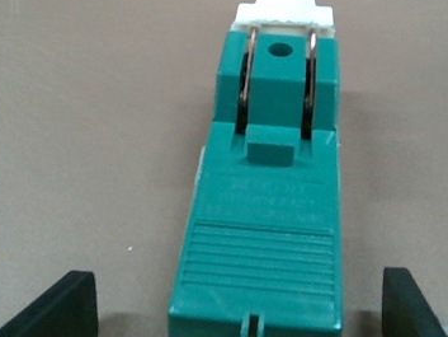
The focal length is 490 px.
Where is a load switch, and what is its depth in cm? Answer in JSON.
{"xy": [262, 218], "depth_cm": 13.9}
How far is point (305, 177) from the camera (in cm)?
15.1
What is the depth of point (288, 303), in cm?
12.1
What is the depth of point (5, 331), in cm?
11.5
